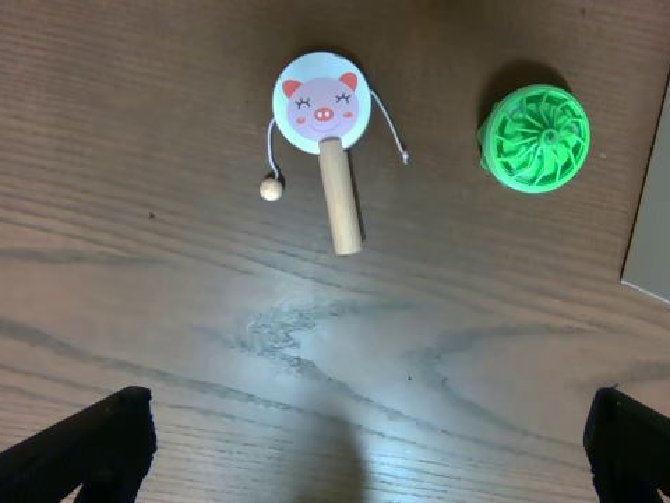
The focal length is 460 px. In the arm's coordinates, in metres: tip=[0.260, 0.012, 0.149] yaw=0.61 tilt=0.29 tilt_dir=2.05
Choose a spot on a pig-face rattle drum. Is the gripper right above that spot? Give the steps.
Pig-face rattle drum: pixel (321, 127)
Going straight down, the gripper lands at: (350, 265)
Error right in the image ≈ -0.014 m
Error up in the image ≈ 0.074 m
Image right, in the arm's axes = (cos(yaw), sin(yaw)) = (cos(0.61), sin(0.61)) = (0.820, 0.573)
Image up, in the arm's axes = (-sin(yaw), cos(yaw)) = (-0.573, 0.820)
Move = error right · image right + error up · image up = -0.014 · (0.820, 0.573) + 0.074 · (-0.573, 0.820) = (-0.054, 0.053) m
New position = tip + move = (0.260, 0.012) + (-0.054, 0.053) = (0.206, 0.065) m
Length of the move = √((-0.054)² + 0.053²) = 0.076 m
Lined up (within 0.02 m)? 0.076 ≥ 0.02, so no
